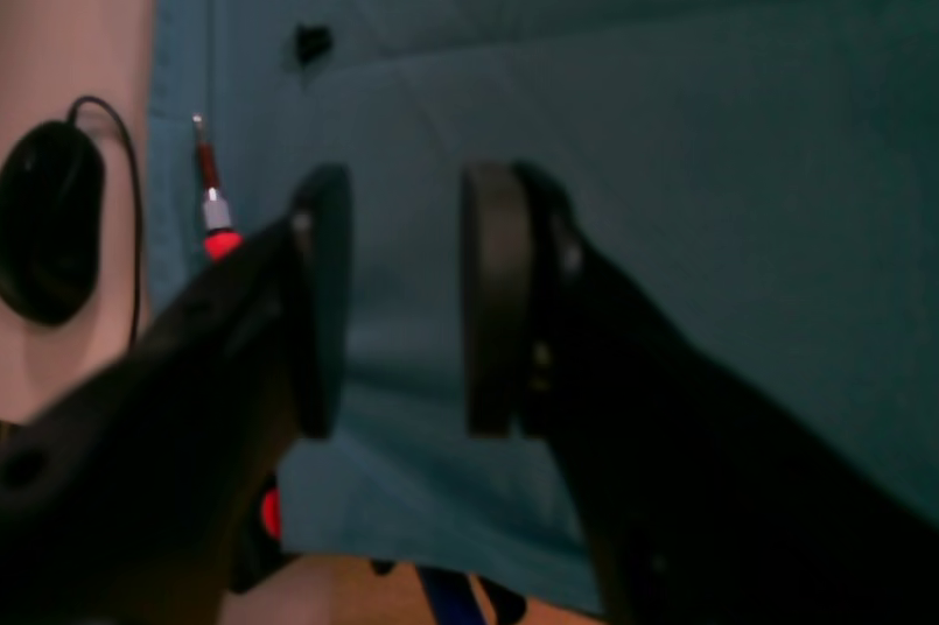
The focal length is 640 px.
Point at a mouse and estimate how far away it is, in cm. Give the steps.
Position in the image: (41, 219)
Endpoints: (36, 322), (48, 122)
Size in pixels = √((48 − 36)² + (322 − 122)²) = 200 px
True size ≈ 10.3 cm
Depth = focal length × true size / size in pixels = 640 × 10.3 / 200 = 33.0 cm
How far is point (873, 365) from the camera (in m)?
0.170
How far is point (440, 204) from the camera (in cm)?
23.4
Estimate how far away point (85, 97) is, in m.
0.337
